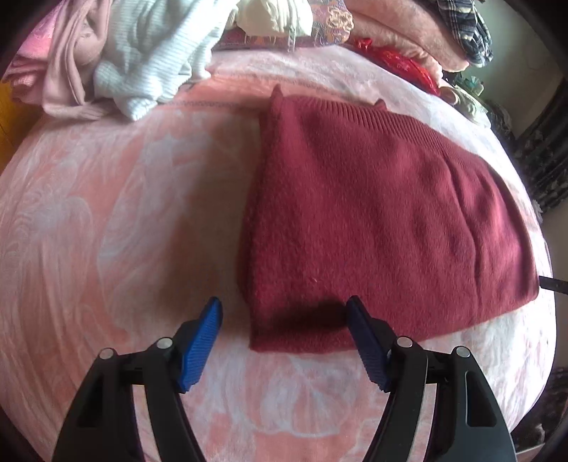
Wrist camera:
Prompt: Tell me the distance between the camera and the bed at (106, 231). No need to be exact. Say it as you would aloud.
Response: Fifteen centimetres.

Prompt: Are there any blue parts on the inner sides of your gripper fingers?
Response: Yes, there are.

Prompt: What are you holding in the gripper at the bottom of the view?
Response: Nothing, the gripper's fingers are open and empty.

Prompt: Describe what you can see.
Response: A folded dark red knitted garment lies on a pink and white patterned sheet, with other clothes and fabrics piled along the far edge and black gripper fingers in the foreground.

